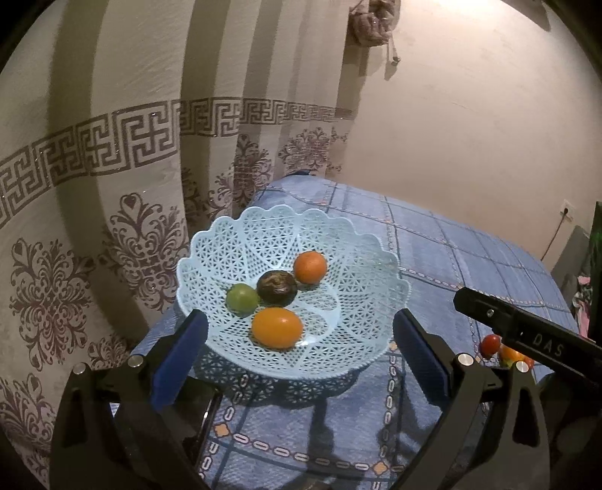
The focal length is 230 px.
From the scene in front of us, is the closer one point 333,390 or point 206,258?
point 333,390

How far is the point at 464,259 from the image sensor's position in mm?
363

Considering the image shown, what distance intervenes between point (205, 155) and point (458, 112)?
117.1cm

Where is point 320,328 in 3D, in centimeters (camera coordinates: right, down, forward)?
(2.1, 8.0, 21.9)

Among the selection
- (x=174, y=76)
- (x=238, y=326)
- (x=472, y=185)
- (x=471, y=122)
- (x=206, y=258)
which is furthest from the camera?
(x=472, y=185)

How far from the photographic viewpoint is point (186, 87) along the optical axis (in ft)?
0.685

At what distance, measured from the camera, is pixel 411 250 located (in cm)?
35.1

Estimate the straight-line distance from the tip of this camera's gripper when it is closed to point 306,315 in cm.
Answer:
10.4

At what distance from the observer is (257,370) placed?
0.125 m

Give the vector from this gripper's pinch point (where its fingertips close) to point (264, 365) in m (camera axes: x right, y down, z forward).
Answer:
(-0.026, 0.053, 0.027)

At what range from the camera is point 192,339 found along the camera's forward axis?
88 millimetres

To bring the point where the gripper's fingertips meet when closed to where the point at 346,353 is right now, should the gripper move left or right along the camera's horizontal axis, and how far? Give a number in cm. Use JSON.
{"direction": "right", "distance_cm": 4.0}

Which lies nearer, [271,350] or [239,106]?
[271,350]

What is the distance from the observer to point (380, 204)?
48.3 centimetres

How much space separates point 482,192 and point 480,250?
0.822m

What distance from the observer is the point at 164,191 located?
17.4 centimetres

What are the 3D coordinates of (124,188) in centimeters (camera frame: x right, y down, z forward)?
(-14.1, -4.7, 14.3)

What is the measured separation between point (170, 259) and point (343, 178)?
3.586 feet

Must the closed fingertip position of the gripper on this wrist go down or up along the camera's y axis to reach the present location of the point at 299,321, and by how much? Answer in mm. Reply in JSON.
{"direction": "down", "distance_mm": 30}

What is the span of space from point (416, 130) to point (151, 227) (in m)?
1.161

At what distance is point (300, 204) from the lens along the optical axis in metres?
0.408

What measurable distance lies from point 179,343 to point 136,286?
17.3 centimetres

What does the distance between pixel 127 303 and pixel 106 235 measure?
0.097 metres

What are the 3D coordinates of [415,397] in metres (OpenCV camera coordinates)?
(0.110, 0.141, 0.165)

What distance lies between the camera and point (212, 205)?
0.286m

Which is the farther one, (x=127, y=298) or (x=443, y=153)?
(x=443, y=153)

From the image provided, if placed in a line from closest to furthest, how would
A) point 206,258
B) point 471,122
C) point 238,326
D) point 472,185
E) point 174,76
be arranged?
1. point 174,76
2. point 238,326
3. point 206,258
4. point 471,122
5. point 472,185
